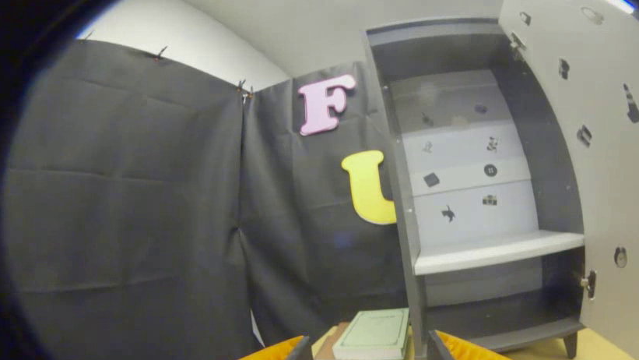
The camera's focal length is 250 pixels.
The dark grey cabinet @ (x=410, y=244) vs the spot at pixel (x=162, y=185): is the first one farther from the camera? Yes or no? No
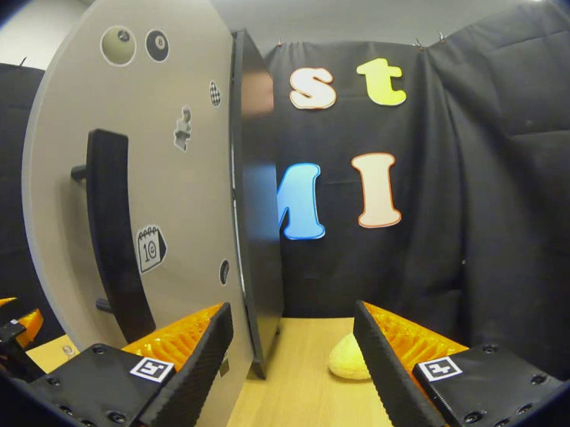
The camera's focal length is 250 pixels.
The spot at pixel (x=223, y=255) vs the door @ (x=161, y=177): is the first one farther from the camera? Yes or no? Yes
